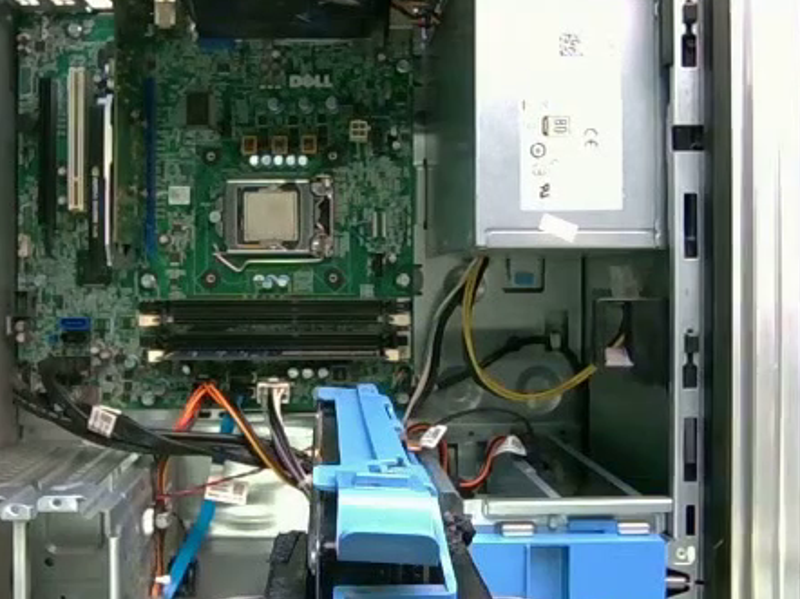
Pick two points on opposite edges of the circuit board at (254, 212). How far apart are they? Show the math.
True size ≈ 24.1 cm
Edges: (18, 210), (413, 215)
Apparent size = √((413 − 18)² + (215 − 210)²) = 395 px
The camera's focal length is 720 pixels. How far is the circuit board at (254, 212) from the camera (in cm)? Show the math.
Distance from the camera = focal length × true size / apparent size = 720 × 24.1 / 395 = 43.9 cm
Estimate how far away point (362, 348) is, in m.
0.435
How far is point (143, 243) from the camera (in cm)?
42.2
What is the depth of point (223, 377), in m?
0.431
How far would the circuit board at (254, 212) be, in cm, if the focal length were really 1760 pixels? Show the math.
Distance from the camera = focal length × true size / apparent size = 1760 × 24.1 / 395 = 107.4 cm
